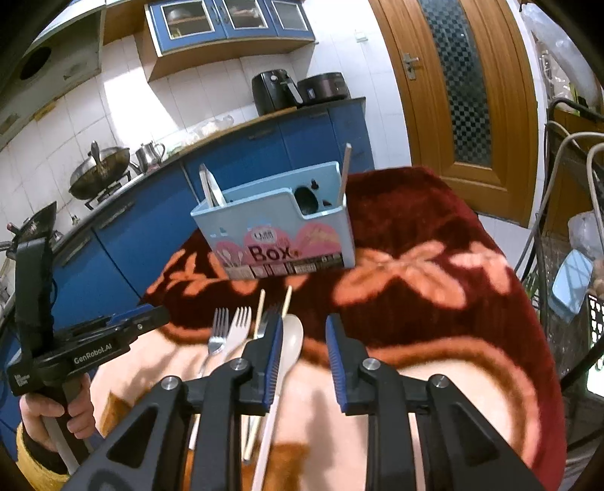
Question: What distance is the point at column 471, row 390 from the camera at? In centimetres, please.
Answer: 11.8cm.

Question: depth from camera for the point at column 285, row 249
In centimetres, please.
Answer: 26.8cm.

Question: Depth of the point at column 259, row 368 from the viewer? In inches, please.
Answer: 3.1in.

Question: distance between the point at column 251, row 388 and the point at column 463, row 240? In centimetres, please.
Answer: 30.4cm.

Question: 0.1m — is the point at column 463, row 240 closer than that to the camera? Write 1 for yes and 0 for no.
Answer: 0

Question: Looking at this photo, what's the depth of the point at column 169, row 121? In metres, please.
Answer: 0.933m.

